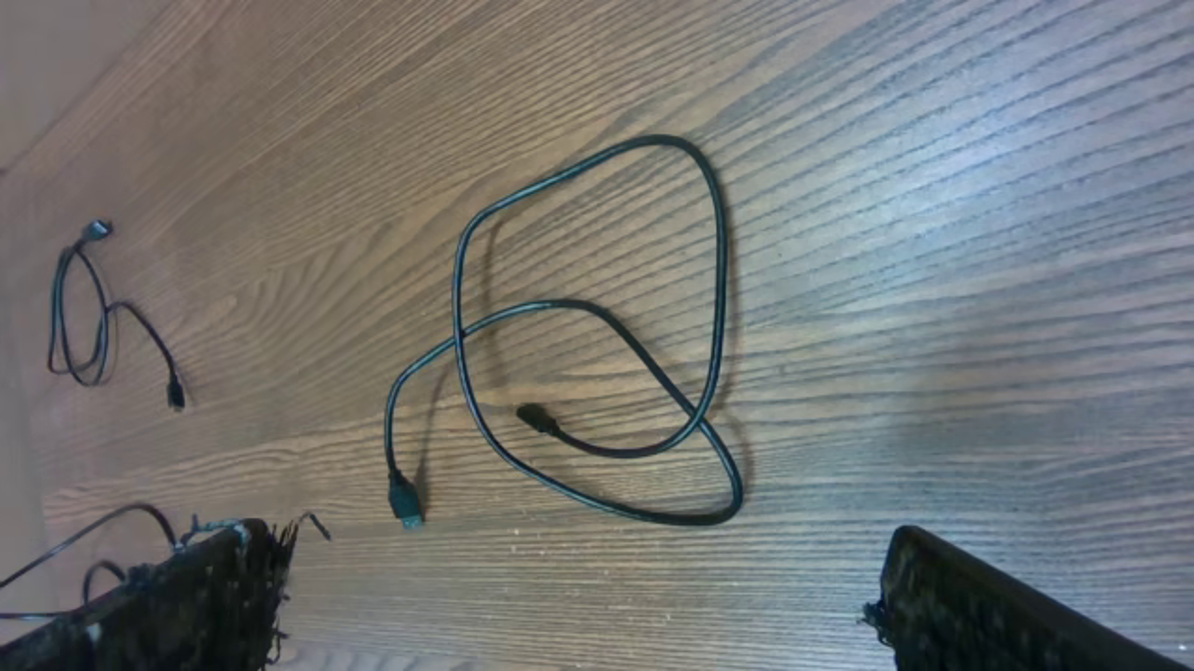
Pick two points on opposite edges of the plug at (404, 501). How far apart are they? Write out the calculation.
True size ≈ 3.7 cm
Edges: (397, 473), (411, 529)
Apparent size = √((411 - 397)² + (529 - 473)²) = 58 px
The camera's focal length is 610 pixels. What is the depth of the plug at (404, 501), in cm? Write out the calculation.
Distance = focal length · true size / apparent size = 610 · 3.7 / 58 = 38.9 cm
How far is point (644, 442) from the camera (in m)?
0.31
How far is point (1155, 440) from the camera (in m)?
0.21
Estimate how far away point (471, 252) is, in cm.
35.6
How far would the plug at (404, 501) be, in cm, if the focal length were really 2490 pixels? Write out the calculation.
Distance = focal length · true size / apparent size = 2490 · 3.7 / 58 = 158.8 cm
